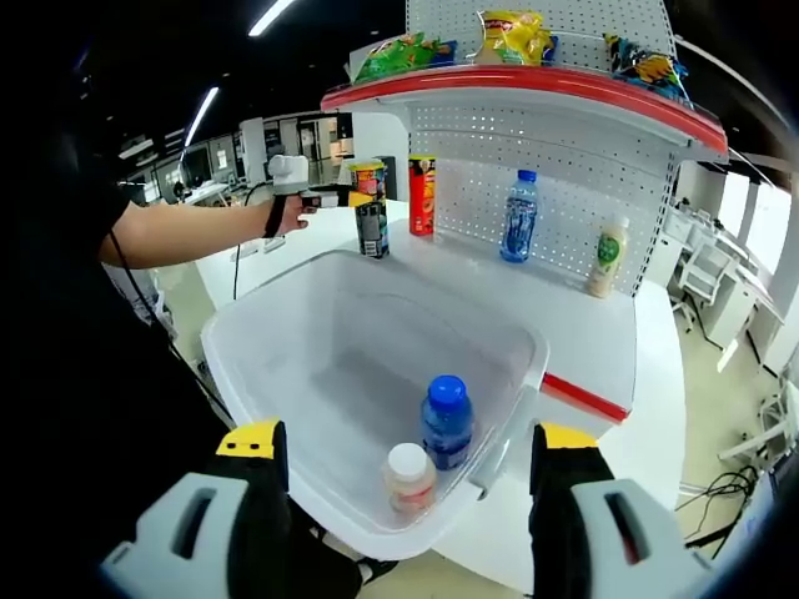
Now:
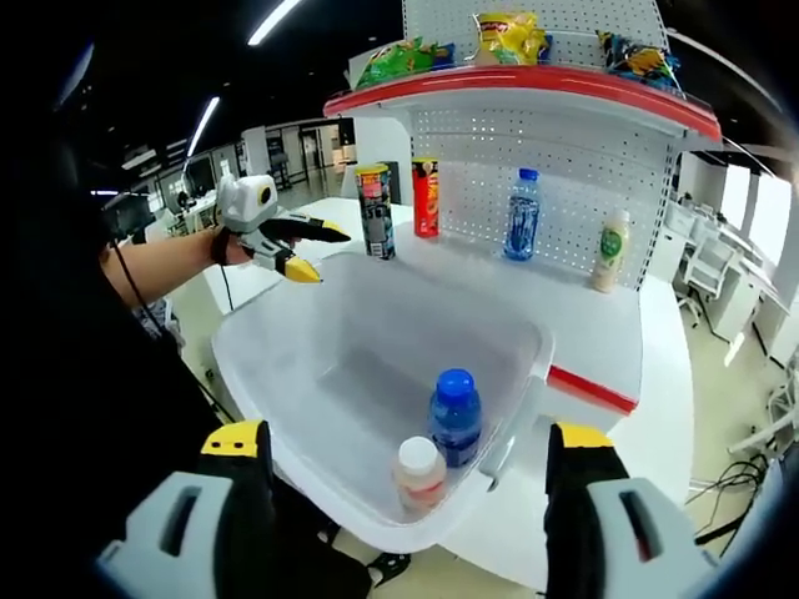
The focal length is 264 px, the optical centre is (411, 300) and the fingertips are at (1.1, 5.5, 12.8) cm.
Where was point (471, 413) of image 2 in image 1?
[462, 419]
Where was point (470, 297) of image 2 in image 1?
[464, 301]
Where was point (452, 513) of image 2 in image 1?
[442, 518]
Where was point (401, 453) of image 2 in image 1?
[391, 459]
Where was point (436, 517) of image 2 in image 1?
[426, 522]
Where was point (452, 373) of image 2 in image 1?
[444, 379]
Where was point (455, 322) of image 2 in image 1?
[448, 326]
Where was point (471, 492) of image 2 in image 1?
[461, 502]
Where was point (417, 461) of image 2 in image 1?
[408, 468]
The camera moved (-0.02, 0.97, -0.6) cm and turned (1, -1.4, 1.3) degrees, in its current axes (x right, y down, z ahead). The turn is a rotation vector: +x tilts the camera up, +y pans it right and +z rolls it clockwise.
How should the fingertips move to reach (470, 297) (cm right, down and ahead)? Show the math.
Same point in image 1: (464, 301)
Lens distortion: small
With the camera's turn undone = (464, 301) rotated by (-1, 1.4, -1.3) degrees = (471, 304)
Disparity in y = 304 - 297 = 7 px, too small to triangulate
Depth by eye ≈ 35.6 cm
Right of the camera = (x - centre x) · depth / focal length = (470 - 411) · 35.6 / 264 = 8.0 cm
Down from the camera = (y - centre y) · depth / focal length = (297 - 300) · 35.6 / 264 = -0.4 cm
From the fingertips = (right, down, depth) - fingertips = (8.0, -0.4, 35.6) - (1.1, 5.5, 12.8) = (6.9, -5.9, 22.8) cm
Is that point where the fingertips would close? no
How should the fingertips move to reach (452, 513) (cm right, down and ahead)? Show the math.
Same point in image 1: (442, 518)
Lens distortion: too large to triangulate
Depth by eye ≈ 13.8 cm
Right of the camera ≈ 2.9 cm
Down from the camera ≈ 14.9 cm
From the fingertips = (right, down, depth) - fingertips = (2.9, 14.9, 13.8) - (1.1, 5.5, 12.8) = (1.8, 9.4, 1.0) cm
Is that point where the fingertips would close? no
